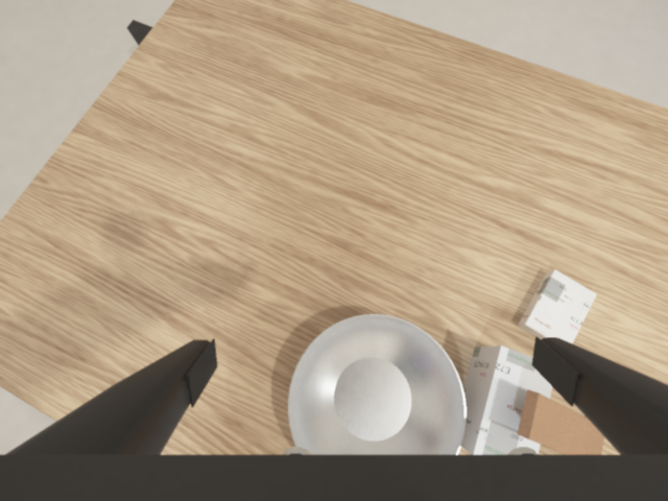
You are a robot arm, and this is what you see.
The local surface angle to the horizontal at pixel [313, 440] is 46 degrees.
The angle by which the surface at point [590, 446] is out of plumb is 52 degrees.
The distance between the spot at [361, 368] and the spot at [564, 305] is 10.1 inches.
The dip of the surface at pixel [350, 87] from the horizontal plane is 0 degrees.
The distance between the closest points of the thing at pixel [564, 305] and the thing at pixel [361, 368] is 4.5 inches.
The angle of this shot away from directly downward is 16 degrees.
